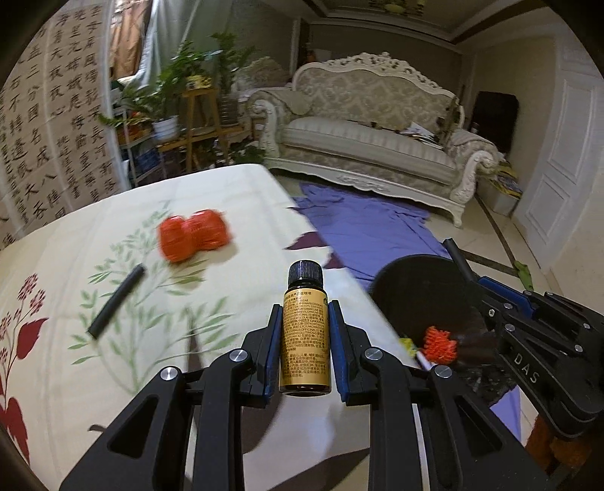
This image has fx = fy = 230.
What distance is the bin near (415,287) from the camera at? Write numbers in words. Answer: Thirty-seven centimetres
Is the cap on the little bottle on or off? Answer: On
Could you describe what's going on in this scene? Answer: A black gripper is holding a small capped bottle near a table covered with a leafy, floral cloth, where a dark stick and a red bundle are lying. A black bin stands beside the table. Behind it is a living room with an ornate pale sofa, potted plants and a hanging covered in calligraphy.
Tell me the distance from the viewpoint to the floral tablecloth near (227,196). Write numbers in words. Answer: Thirty-two centimetres
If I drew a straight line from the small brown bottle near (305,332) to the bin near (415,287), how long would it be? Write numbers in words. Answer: Thirty-four centimetres
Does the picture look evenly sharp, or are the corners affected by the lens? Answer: Wide-angle distortion with dark corners
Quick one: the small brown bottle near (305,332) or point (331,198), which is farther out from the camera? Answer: Point (331,198)
